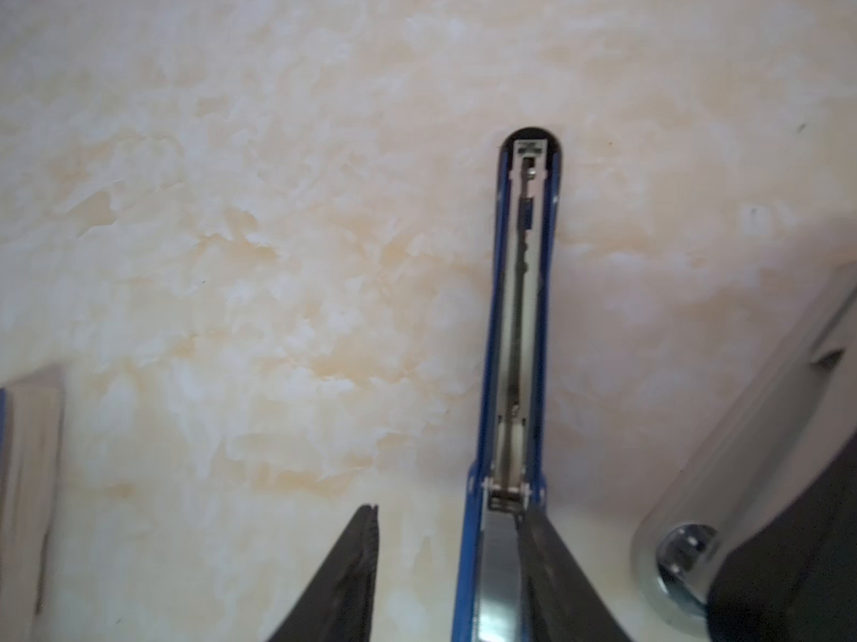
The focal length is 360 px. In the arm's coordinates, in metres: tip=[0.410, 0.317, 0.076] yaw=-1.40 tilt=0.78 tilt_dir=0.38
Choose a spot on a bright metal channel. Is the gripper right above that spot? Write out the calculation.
Bright metal channel: pixel (508, 489)
Going straight down, the gripper lands at: (464, 499)
Error right in the image ≈ 0.016 m
Error up in the image ≈ 0.003 m
Image right, in the arm's axes = (cos(yaw), sin(yaw)) = (cos(-1.40), sin(-1.40)) = (0.170, -0.985)
Image up, in the arm's axes = (-sin(yaw), cos(yaw)) = (0.985, 0.170)
Move = error right * image right + error up * image up = 0.016 * (0.170, -0.985) + 0.003 * (0.985, 0.170) = (0.006, -0.015) m
Goal = tip + move = (0.410, 0.317) + (0.006, -0.015) = (0.416, 0.302) m
Length of the move = sqrt(0.006^2 + (-0.015)^2) = 0.016 m
Lined up (within 0.02 m)? 0.016 < 0.02, so yes
